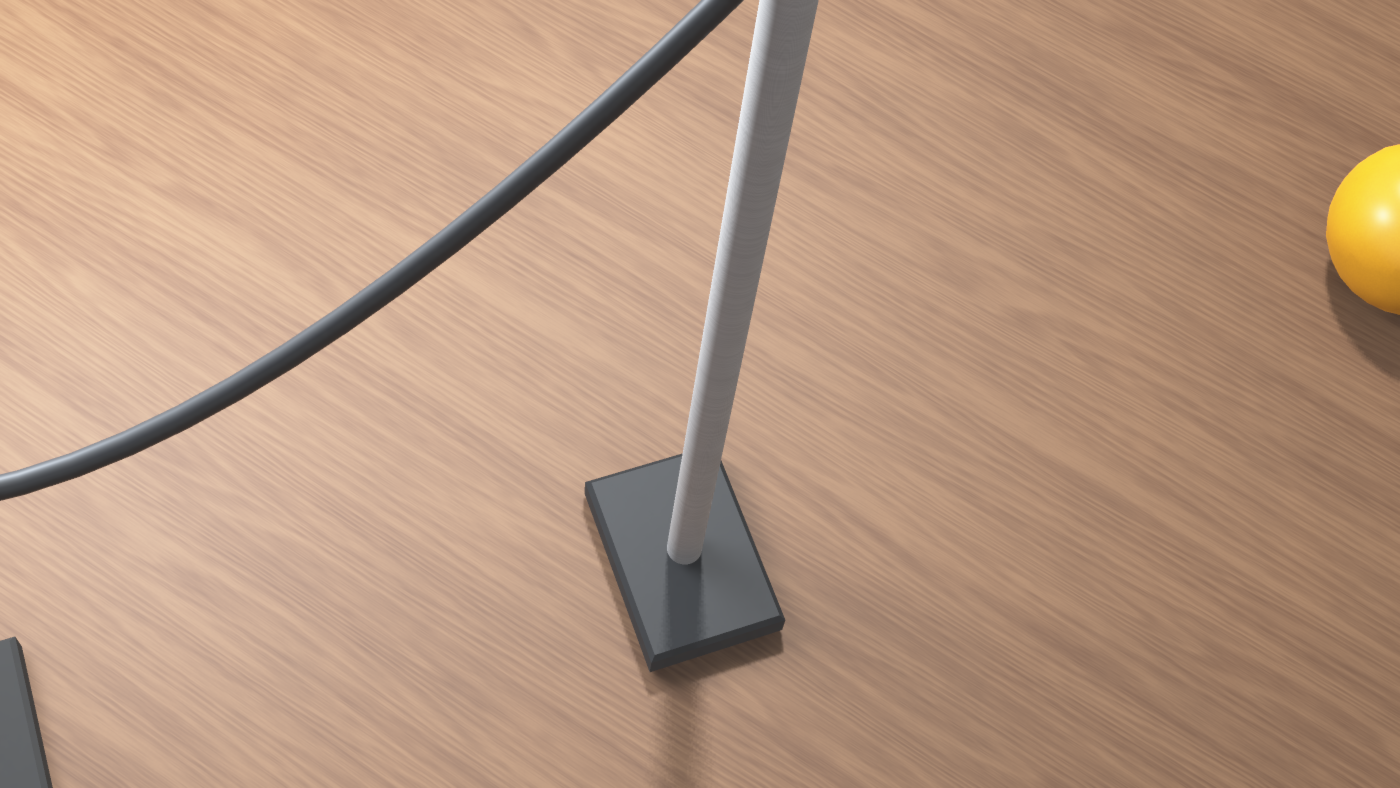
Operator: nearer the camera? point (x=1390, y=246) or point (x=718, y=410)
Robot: point (x=718, y=410)
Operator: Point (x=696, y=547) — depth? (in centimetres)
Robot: 73.8
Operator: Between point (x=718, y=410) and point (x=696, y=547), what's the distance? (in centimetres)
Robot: 11.9
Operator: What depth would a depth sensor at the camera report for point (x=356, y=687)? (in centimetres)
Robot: 73.3
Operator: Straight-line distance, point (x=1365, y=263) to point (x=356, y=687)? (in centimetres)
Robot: 45.4
